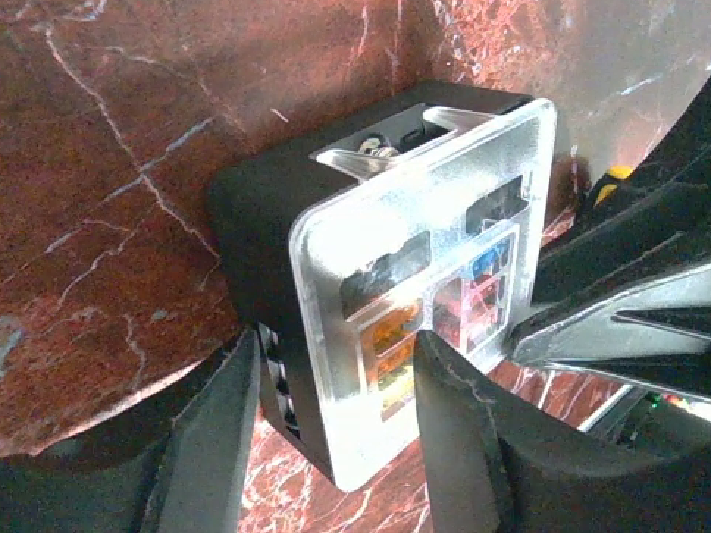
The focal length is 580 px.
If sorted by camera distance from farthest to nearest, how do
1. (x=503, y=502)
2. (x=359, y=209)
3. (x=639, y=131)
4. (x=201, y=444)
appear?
(x=639, y=131) → (x=359, y=209) → (x=201, y=444) → (x=503, y=502)

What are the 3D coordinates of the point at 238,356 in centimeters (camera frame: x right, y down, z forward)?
(-2.6, 2.0, 12.5)

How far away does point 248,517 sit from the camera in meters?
0.186

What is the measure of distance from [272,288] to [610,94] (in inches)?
7.95

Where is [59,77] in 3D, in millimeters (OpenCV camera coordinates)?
(-53, -34, 102)

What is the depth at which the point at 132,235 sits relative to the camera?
12.3 cm

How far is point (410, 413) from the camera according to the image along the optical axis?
0.160 m

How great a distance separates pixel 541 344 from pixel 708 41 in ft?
0.772

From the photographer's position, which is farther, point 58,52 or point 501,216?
point 501,216

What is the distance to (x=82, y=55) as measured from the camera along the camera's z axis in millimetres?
103

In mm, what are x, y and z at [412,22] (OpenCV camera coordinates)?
(15, -67, 157)

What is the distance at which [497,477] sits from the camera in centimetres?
7.1

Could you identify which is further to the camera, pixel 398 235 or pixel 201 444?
pixel 398 235

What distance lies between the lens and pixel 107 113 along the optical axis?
110mm

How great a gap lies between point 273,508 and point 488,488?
137mm

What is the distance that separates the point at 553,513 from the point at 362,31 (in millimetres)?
126

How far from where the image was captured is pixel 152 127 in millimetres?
117

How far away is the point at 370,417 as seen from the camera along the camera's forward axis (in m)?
0.148

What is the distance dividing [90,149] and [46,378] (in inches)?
1.97

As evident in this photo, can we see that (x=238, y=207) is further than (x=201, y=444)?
Yes

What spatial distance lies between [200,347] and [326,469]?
0.045m

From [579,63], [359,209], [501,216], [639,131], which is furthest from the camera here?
[639,131]

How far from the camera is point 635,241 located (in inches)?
7.94
